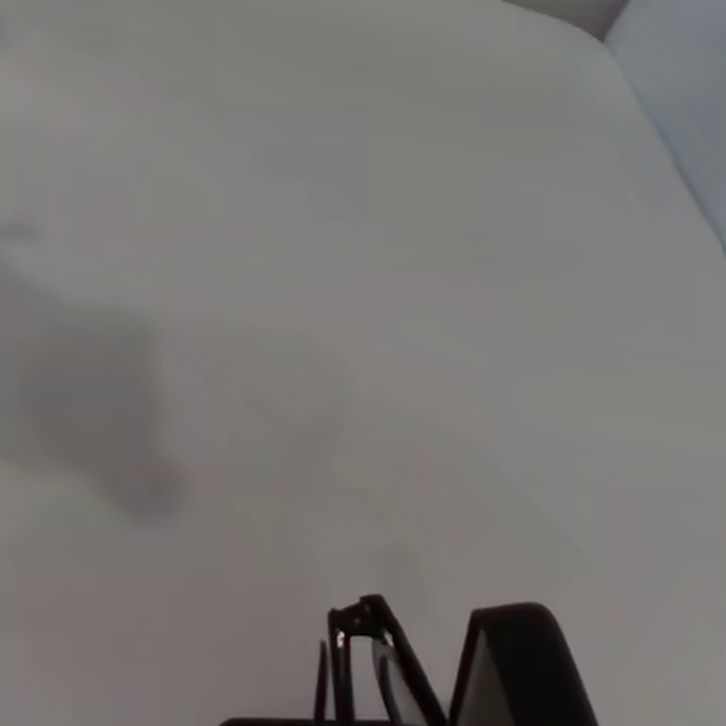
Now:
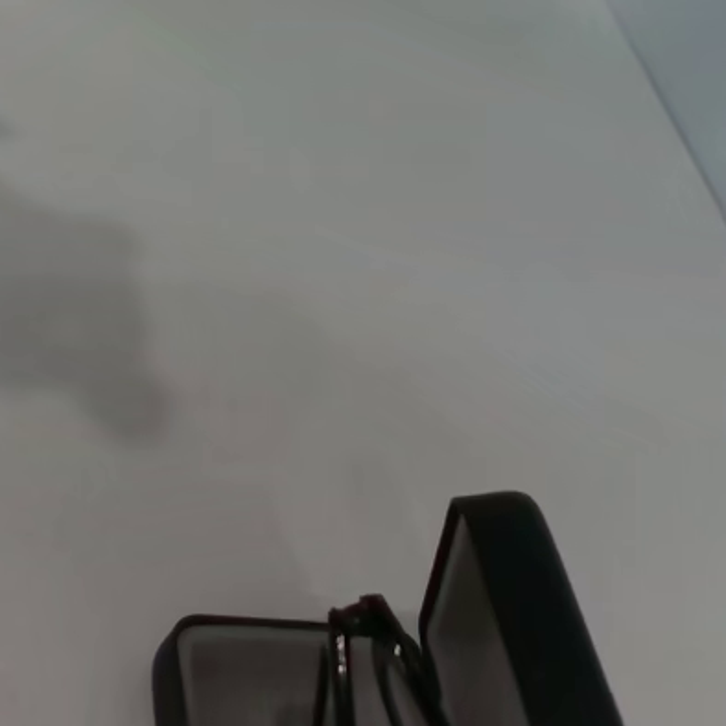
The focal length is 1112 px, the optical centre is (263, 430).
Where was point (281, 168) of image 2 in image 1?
[294, 253]
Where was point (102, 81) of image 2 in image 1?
[123, 177]
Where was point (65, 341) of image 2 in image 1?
[89, 432]
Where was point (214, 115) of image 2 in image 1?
[230, 204]
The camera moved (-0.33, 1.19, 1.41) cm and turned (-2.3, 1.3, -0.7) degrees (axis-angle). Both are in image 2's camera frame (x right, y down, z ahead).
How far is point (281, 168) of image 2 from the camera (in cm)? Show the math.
In image 1: (294, 253)
Lens distortion: small
Without the rotation = (294, 253) rotated by (2.3, -1.3, 0.7) degrees = (271, 207)
Parallax in y = 207 - 168 = 39 px
Pixels from centre = 207 - 430 = -223 px
Depth = (focal length · move down - pixels from centre · move ahead) / parallax = (1112 · 1.19 - (-223) · 1.41) / 39 = (1323.28 - (-314.43)) / 39 = 1637.71 / 39 = 42.0 cm
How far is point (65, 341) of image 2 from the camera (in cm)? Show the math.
In image 1: (89, 432)
Lens distortion: small
Without the rotation = (89, 432) rotated by (2.3, -1.3, 0.7) degrees = (63, 385)
Parallax in y = 385 - 341 = 44 px
Pixels from centre = 385 - 430 = -45 px
Depth = (focal length · move down - pixels from centre · move ahead) / parallax = (1112 · 1.19 - (-45) · 1.41) / 44 = (1323.28 - (-63.45)) / 44 = 1386.73 / 44 = 31.5 cm
